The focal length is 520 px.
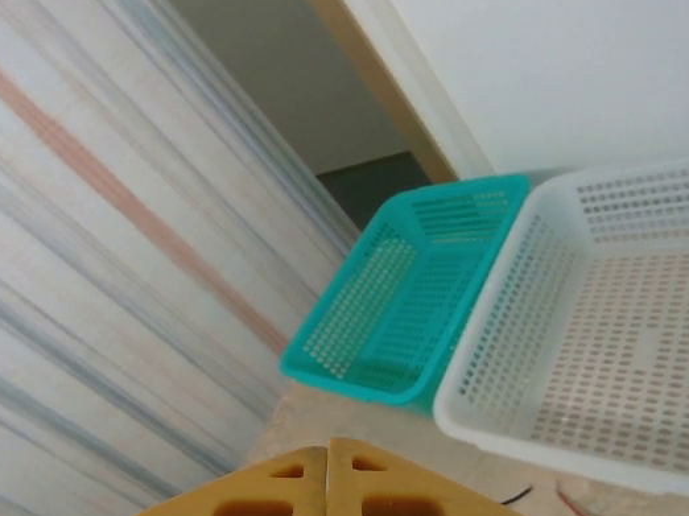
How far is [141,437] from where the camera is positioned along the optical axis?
75.5cm

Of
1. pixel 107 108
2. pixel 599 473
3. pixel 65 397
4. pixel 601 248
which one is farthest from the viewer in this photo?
pixel 107 108

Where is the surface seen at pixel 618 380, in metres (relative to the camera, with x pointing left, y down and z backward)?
(-0.269, 0.121, -0.512)

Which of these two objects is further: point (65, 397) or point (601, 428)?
point (65, 397)

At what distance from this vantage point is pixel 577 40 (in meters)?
0.597

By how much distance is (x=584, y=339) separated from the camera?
569 millimetres

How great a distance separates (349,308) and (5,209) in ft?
1.587

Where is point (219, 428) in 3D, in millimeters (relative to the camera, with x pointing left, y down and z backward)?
(205, 280, -837)

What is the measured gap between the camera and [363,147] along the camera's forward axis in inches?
124.32

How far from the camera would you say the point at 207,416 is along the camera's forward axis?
826 mm

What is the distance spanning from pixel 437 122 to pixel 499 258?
0.957ft

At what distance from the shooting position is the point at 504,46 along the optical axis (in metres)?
0.652

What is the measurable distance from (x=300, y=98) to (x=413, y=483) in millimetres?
3166

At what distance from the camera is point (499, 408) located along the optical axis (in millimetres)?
532

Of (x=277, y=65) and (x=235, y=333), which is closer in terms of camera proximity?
(x=235, y=333)

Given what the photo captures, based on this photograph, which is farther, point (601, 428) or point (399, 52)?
point (399, 52)

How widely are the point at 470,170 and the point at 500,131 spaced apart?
102mm

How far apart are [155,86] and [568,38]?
0.576 metres

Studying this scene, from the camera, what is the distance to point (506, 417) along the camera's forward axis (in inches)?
20.99

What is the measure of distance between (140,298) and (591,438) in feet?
2.022

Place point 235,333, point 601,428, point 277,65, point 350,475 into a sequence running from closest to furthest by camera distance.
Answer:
point 350,475, point 601,428, point 235,333, point 277,65

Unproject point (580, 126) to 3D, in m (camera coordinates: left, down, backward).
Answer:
(-0.302, -0.169, -0.682)

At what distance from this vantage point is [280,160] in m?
0.911
